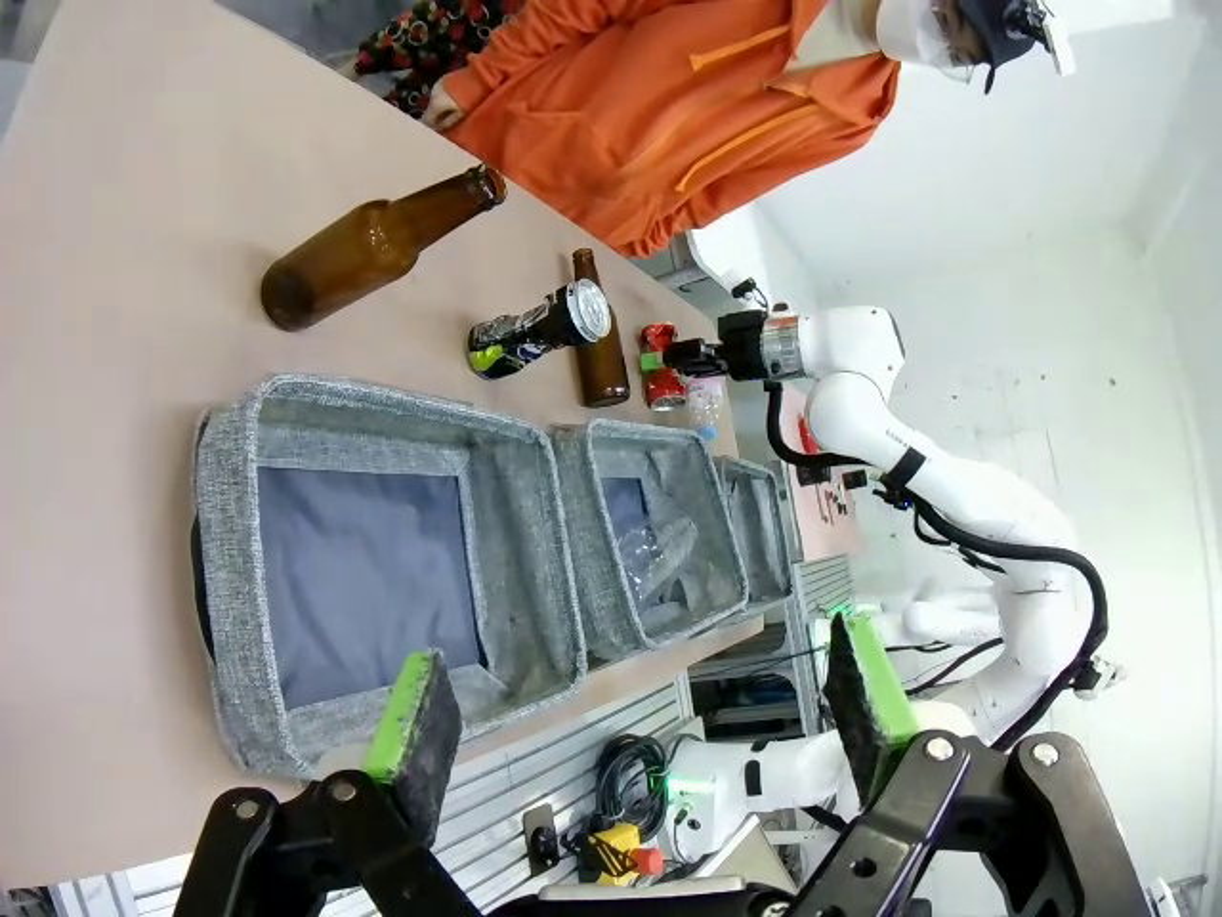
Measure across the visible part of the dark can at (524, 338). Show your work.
Physical size ≈ 13.8 cm
Edges: (470, 363), (605, 302)
Size in pixels = sqrt((605 - 470)^2 + (363 - 302)^2) = 148 px
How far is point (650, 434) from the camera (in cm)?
75.9
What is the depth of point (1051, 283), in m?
2.971
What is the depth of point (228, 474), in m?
0.329
